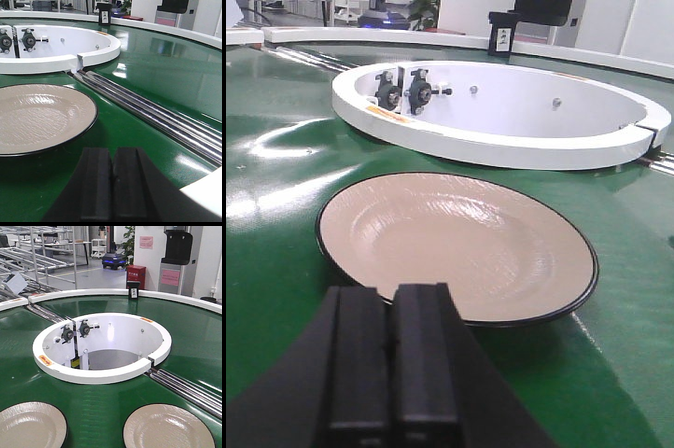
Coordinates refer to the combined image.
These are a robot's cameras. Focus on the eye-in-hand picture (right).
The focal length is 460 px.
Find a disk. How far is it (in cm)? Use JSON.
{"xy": [457, 244], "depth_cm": 40.0}
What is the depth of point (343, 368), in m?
0.088
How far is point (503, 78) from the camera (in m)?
1.139
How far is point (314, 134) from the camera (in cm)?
67.3
